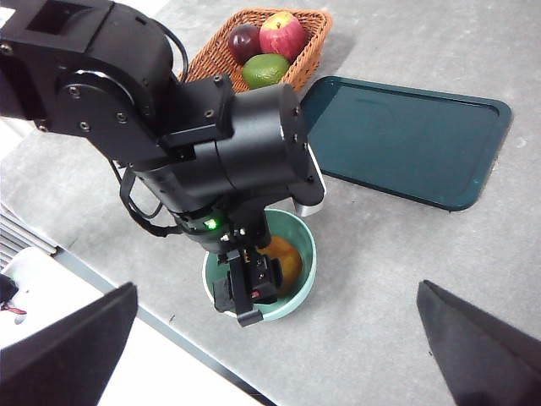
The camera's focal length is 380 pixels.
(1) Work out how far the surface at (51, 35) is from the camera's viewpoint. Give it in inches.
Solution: 7.0 inches
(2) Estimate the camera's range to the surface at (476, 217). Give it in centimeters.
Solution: 39.6 centimeters
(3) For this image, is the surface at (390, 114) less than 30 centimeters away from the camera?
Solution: no
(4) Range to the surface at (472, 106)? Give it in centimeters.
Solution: 47.1 centimeters
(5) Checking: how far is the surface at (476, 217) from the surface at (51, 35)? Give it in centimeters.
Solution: 39.2 centimeters
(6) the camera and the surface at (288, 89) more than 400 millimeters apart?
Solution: no
